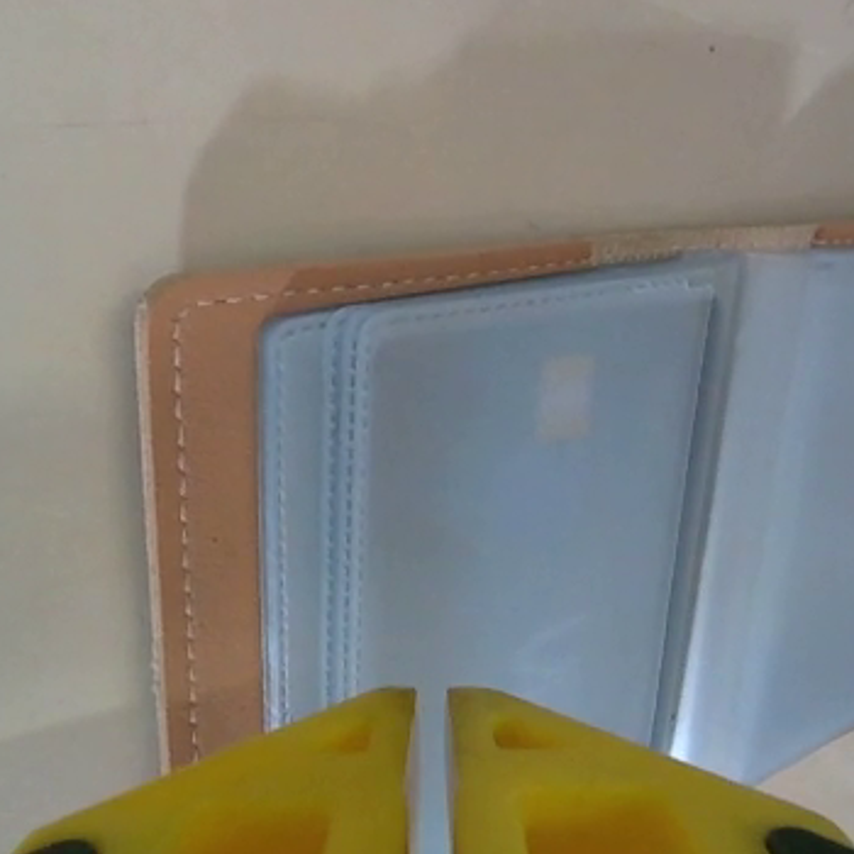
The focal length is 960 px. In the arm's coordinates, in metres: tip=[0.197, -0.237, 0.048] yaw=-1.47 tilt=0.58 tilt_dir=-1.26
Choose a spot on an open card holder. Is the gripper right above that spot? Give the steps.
Open card holder: at (220, 503)
Where the gripper would land: (326, 626)
Error right in the picture ≈ -0.010 m
Error up in the picture ≈ 0.016 m
Picture right, in the arm's axes = (cos(yaw), sin(yaw)) = (cos(-1.47), sin(-1.47)) = (0.101, -0.995)
Picture up, in the arm's axes = (-sin(yaw), cos(yaw)) = (0.995, 0.101)
Move = error right × picture right + error up × picture up = -0.010 × (0.101, -0.995) + 0.016 × (0.995, 0.101) = (0.015, 0.012) m
New position = tip + move = (0.197, -0.237) + (0.015, 0.012) = (0.212, -0.225) m
Distance to move = √(0.015² + 0.012²) = 0.019 m
Lined up (within 0.02 m)? 0.019 < 0.02, so yes
